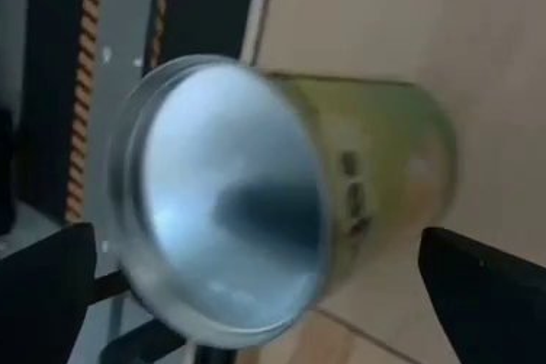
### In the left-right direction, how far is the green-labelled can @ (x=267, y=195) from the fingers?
I'd say 0.002 metres left.

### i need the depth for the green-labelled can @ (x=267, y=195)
About 0.092 metres from the camera.

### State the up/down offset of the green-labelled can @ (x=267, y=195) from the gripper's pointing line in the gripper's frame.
Nudge it 0.019 metres up.

